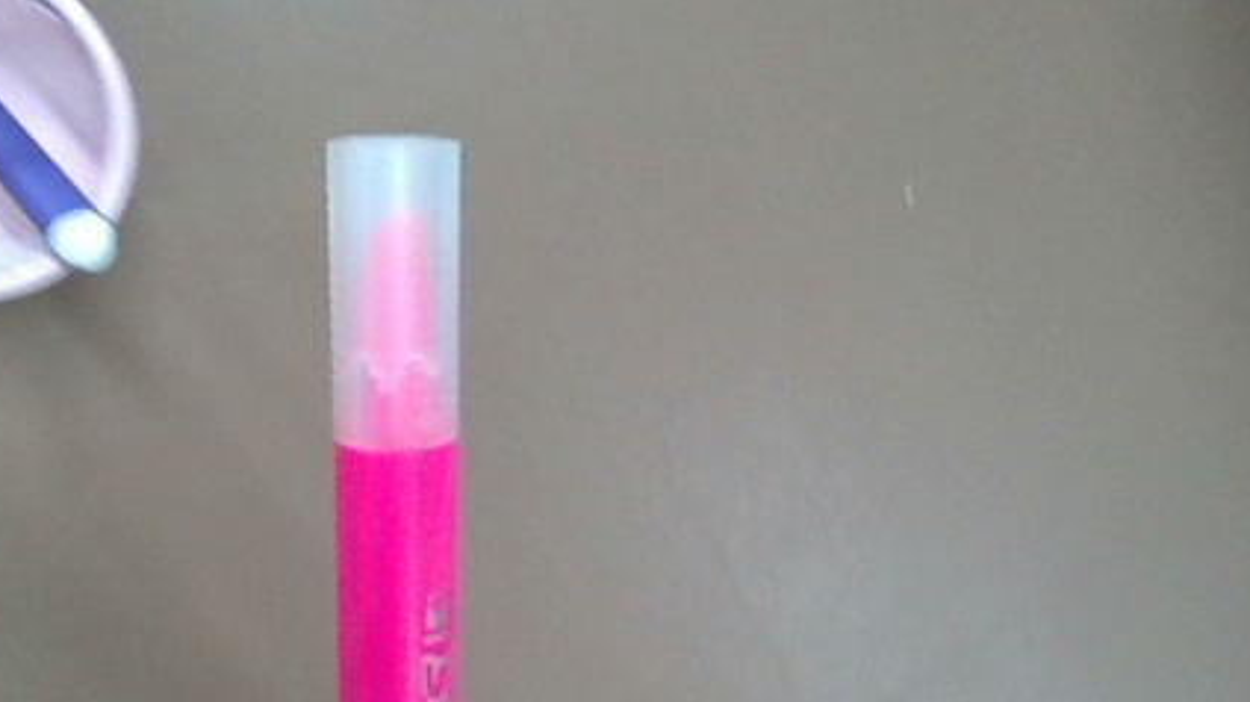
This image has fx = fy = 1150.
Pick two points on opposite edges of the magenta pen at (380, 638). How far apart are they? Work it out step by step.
True size ≈ 1.5 cm
Endpoints: (337, 638), (458, 638)
Apparent size = 458 - 337 = 121 px
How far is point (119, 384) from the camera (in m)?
0.416
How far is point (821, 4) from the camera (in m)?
0.440
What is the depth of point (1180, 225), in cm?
51.5
